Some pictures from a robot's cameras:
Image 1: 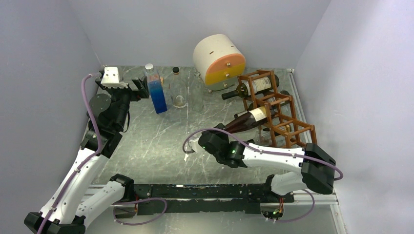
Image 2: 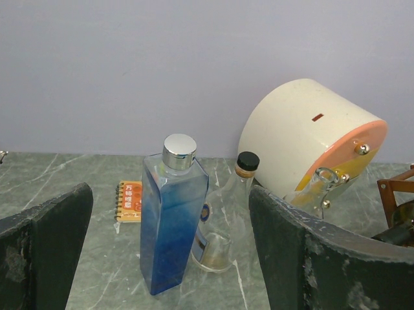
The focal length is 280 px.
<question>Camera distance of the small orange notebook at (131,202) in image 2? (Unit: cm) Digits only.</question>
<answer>57.5</answer>
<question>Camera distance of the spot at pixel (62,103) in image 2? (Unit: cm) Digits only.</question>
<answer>58.0</answer>
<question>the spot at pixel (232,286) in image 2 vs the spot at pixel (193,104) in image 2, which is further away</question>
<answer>spot at pixel (193,104) in image 2</answer>
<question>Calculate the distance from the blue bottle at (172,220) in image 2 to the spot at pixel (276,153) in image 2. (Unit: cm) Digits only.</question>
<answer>27.8</answer>
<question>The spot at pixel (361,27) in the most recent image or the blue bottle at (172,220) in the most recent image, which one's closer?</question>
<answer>blue bottle at (172,220) in the most recent image</answer>
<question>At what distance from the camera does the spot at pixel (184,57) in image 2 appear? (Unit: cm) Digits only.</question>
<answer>55.6</answer>
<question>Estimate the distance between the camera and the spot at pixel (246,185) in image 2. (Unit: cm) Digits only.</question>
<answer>39.4</answer>
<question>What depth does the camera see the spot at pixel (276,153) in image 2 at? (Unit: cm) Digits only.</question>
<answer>53.1</answer>
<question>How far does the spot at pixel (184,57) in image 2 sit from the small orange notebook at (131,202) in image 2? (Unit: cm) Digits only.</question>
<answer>31.7</answer>
